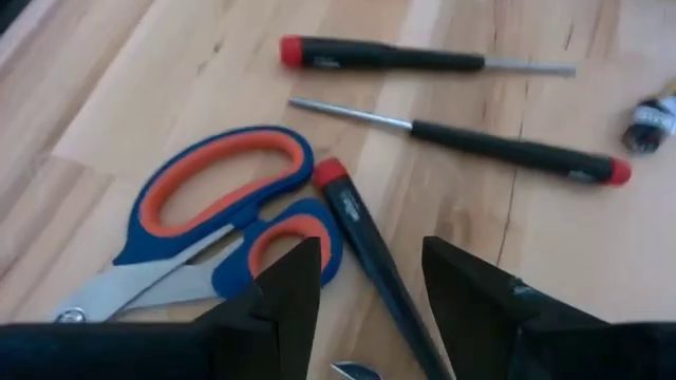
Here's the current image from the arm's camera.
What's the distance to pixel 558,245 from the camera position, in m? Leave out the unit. 0.162
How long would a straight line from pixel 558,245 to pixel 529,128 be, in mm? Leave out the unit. 63
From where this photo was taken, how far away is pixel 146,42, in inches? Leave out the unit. 6.7
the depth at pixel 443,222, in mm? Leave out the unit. 159
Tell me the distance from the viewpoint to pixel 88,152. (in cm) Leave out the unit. 14.8
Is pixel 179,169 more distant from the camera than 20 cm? nope
